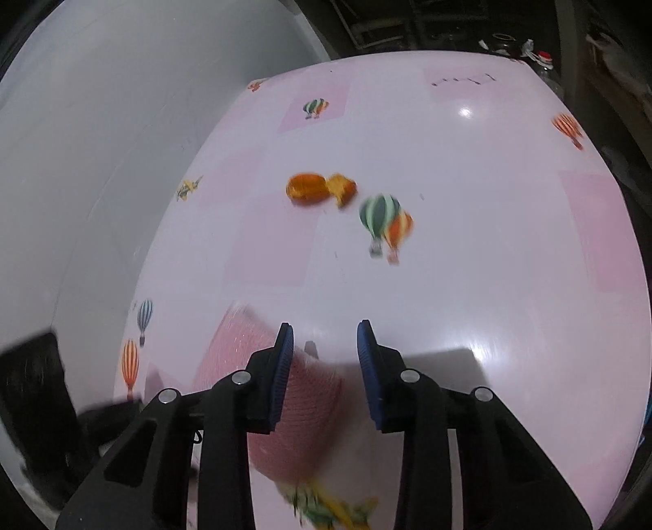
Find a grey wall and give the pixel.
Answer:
[82, 163]

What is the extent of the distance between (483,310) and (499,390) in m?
0.04

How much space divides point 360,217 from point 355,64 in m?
0.32

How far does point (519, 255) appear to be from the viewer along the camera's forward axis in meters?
0.11

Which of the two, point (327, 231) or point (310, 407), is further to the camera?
point (327, 231)

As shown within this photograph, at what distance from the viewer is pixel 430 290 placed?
134 mm

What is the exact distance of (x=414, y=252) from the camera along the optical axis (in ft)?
0.48

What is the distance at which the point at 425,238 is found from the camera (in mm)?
147

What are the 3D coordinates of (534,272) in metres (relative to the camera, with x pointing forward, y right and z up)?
(0.106, 0.123, -0.001)

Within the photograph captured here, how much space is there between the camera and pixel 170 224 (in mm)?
318

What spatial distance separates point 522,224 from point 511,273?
0.04 metres

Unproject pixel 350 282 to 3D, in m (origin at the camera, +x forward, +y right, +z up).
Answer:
(0.159, 0.018, -0.008)

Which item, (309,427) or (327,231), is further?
(327,231)

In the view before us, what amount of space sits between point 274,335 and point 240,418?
109 millimetres

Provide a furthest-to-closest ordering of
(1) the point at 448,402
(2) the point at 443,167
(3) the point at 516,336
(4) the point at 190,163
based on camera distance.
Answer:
1. (4) the point at 190,163
2. (2) the point at 443,167
3. (3) the point at 516,336
4. (1) the point at 448,402

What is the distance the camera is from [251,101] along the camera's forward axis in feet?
1.29

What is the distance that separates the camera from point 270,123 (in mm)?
306

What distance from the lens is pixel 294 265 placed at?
0.18 metres
